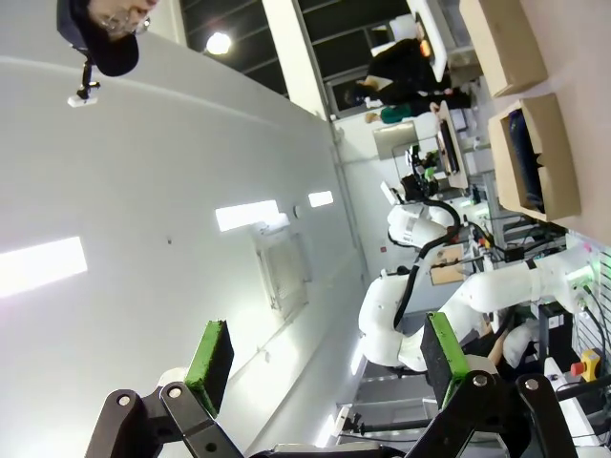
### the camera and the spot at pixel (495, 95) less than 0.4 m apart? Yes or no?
no

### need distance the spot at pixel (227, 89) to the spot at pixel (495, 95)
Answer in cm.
~283.4 cm

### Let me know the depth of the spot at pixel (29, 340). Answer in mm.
~1091 mm

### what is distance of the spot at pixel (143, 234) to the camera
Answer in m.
~1.846 m

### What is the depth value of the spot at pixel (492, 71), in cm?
~61.9 cm

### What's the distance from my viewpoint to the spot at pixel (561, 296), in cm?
~76.6 cm

